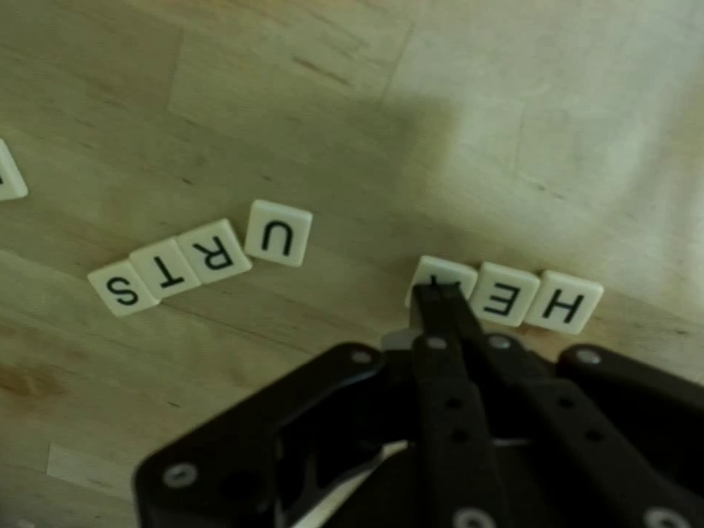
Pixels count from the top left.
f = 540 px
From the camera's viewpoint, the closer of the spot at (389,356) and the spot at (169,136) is the spot at (389,356).
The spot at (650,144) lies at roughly 14.7 cm from the camera.
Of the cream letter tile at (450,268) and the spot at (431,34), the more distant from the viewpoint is the cream letter tile at (450,268).
